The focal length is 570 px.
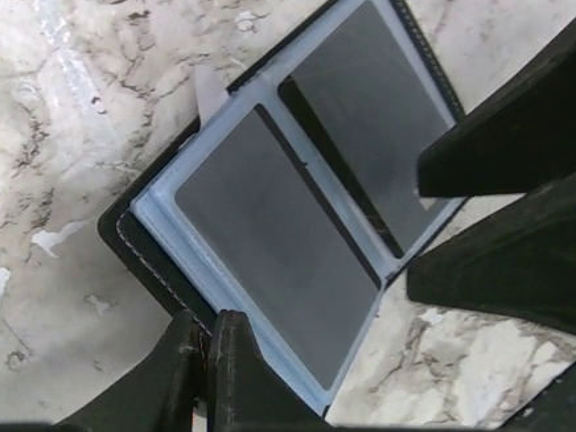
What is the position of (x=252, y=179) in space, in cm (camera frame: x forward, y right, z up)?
(18.4, -1.2, 1.2)

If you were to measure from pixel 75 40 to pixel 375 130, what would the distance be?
112 mm

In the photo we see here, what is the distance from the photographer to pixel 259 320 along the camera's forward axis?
0.174 meters

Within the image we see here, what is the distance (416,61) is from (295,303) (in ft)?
0.372

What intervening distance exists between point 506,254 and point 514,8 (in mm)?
178

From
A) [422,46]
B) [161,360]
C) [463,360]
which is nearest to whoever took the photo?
[161,360]

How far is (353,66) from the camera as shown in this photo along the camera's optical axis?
21.7 cm

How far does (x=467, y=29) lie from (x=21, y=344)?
0.217 meters

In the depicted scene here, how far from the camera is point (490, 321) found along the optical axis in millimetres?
274

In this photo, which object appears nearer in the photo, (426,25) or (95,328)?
(95,328)

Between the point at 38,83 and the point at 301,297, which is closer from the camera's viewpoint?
the point at 38,83

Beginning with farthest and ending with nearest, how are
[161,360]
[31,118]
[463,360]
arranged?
[463,360] → [31,118] → [161,360]

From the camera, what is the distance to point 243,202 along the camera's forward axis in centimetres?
18.0

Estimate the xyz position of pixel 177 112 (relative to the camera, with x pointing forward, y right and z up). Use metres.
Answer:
(0.191, -0.037, 0.034)

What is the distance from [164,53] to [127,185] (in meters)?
0.045

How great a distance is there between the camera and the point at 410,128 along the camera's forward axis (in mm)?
234

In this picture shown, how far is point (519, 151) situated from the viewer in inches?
6.89

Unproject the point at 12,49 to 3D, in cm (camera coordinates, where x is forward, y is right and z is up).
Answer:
(16.4, -8.1, 4.9)

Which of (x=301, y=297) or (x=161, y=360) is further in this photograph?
(x=301, y=297)

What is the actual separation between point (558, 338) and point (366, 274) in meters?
0.142

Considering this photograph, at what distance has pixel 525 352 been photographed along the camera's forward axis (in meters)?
0.288

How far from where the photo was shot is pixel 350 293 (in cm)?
20.8

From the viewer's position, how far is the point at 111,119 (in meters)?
0.179
